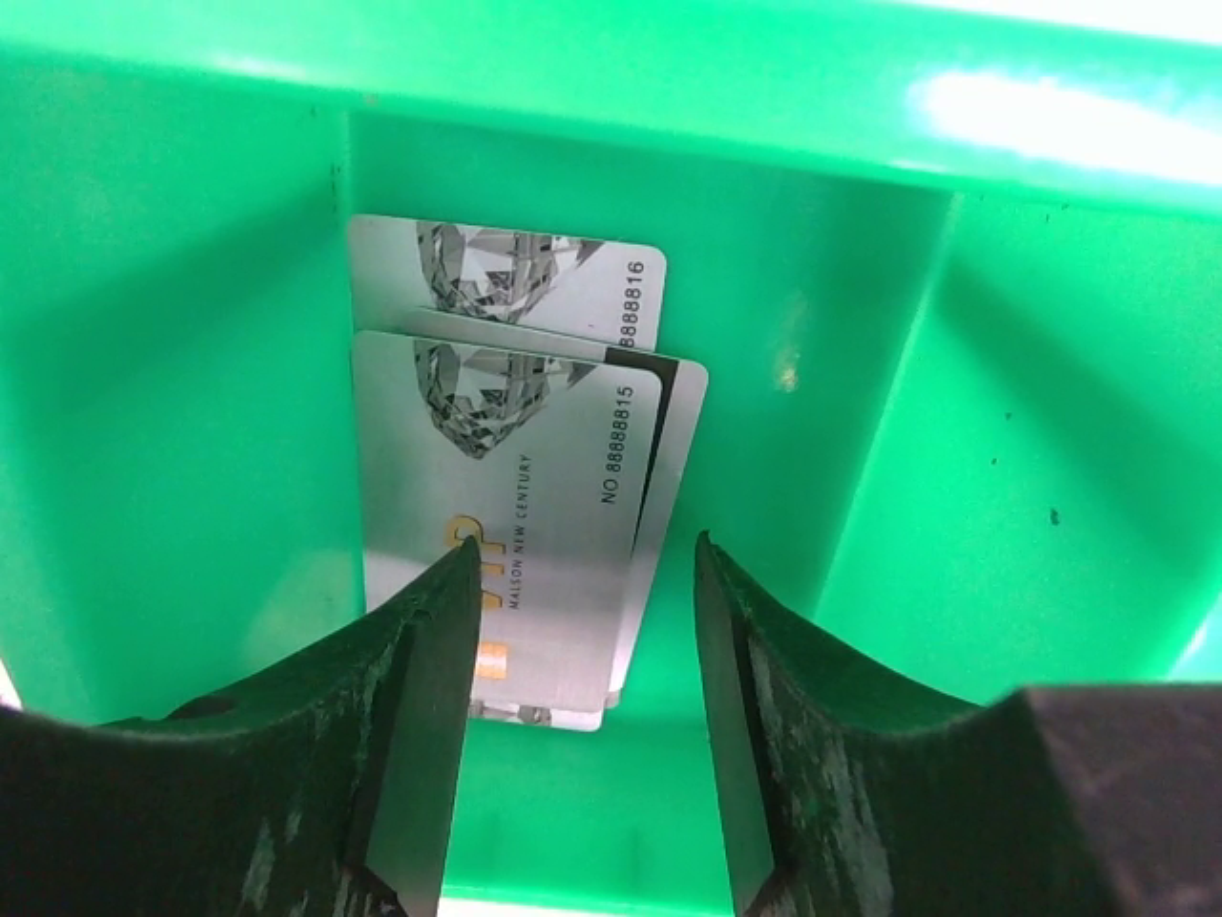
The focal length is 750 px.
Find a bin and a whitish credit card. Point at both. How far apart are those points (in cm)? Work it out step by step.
Bin: at (936, 228), depth ≈ 12.3 cm
Whitish credit card: at (566, 285), depth ≈ 13.2 cm
Difference in the image plane ≈ 6.2 cm
Depth difference = 13.2 - 12.3 = 0.9 cm
Distance = √(difference in the image plane² + depth difference²) = √(6.2² + 0.9²) = 6.3 cm
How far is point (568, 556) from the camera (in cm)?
16.2
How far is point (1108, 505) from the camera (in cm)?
9.3
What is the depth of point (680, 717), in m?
0.186
